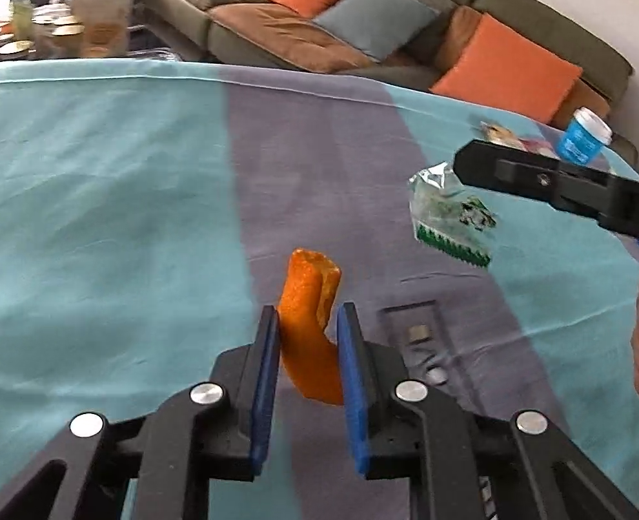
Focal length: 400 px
(1) which is nearer, the spot at column 447, row 22 or the spot at column 295, row 109
Solution: spot at column 295, row 109
(2) which is nearer, the spot at column 73, row 8 or the spot at column 430, row 403
Solution: spot at column 430, row 403
(3) which is nearer, the spot at column 268, row 245 or the spot at column 117, row 418
Solution: spot at column 117, row 418
(4) Find the depth of the spot at column 61, row 397. [cm] Just the number.
Solution: 13.0
(5) What is the distance between the spot at column 73, row 8 and the spot at column 117, row 418, measured point to point? [cm] Just the number.
Solution: 104.4
